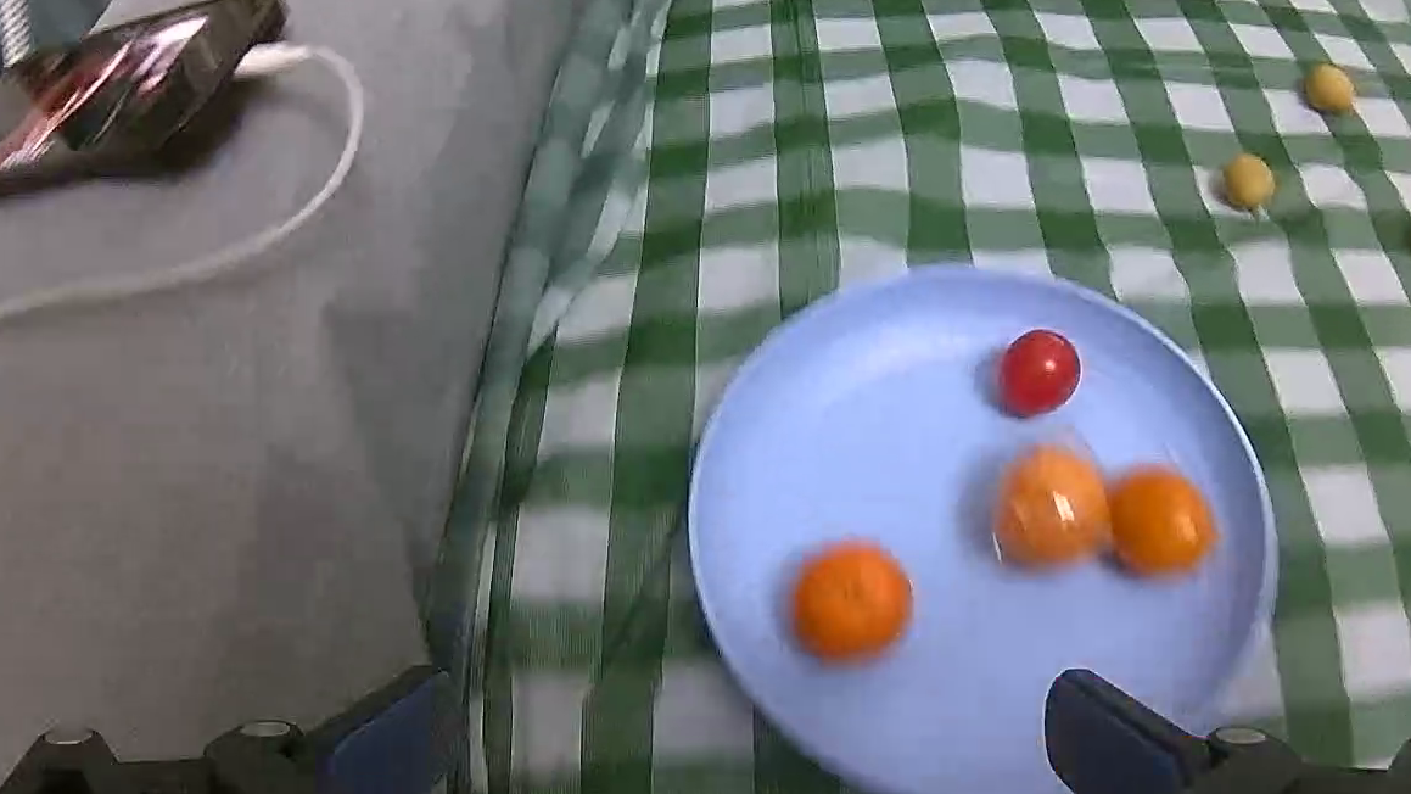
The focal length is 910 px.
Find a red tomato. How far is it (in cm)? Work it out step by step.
Pixel: (1042, 367)
Endpoints: (1039, 329), (1039, 414)
Size in the image = 414 − 329 = 85 px
Actual size ≈ 3.0 cm
Distance from the camera = focal length × actual size ÷ size in the image = 910 × 3.0 ÷ 85 = 32.1 cm
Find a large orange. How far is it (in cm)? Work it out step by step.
Pixel: (854, 592)
Endpoints: (793, 600), (911, 600)
Size in the image = 911 − 793 = 118 px
Actual size ≈ 3.6 cm
Distance from the camera = focal length × actual size ÷ size in the image = 910 × 3.6 ÷ 118 = 27.8 cm
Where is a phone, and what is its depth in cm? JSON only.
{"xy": [116, 102], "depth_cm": 21.3}
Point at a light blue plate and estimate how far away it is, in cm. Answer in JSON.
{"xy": [860, 421], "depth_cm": 32.4}
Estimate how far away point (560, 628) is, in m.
0.293
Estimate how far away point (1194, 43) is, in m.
0.427
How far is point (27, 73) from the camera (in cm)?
23.9
